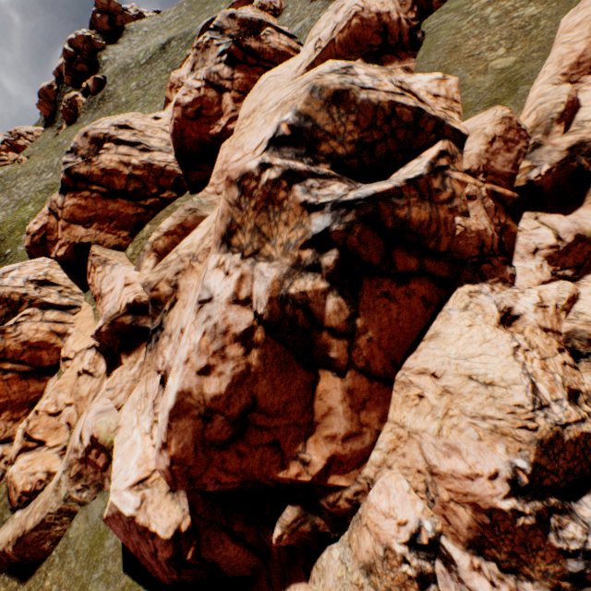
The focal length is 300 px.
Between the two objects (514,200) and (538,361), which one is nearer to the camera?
(538,361)

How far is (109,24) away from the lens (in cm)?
6216

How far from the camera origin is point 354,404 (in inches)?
311

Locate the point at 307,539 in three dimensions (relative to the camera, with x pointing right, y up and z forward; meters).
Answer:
(0.36, -6.99, 8.45)

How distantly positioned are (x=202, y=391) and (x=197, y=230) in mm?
13919

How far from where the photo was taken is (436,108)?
1331 centimetres

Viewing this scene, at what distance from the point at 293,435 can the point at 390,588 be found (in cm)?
375

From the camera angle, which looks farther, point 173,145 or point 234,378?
point 173,145

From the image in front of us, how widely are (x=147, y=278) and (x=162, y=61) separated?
168 ft

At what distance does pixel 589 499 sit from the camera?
18.7 feet

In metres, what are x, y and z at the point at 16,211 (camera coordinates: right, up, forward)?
(-41.06, 12.42, 43.44)

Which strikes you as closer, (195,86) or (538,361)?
(538,361)

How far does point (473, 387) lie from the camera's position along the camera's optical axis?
6.43m

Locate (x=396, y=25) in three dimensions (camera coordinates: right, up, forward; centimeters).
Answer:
(599, 1600, 1750)

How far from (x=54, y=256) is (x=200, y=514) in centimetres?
2739

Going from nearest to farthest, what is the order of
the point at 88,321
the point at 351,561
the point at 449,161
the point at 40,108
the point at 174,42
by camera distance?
the point at 351,561
the point at 449,161
the point at 88,321
the point at 174,42
the point at 40,108

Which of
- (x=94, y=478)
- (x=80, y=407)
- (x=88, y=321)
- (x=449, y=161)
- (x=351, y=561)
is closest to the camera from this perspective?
(x=351, y=561)

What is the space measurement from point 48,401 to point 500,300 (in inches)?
953

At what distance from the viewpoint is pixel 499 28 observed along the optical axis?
15.6m

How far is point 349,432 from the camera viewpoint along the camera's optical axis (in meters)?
7.87

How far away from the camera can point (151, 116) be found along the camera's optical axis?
105 ft

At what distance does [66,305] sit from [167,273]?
1406cm

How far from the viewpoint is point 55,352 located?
71.4 ft
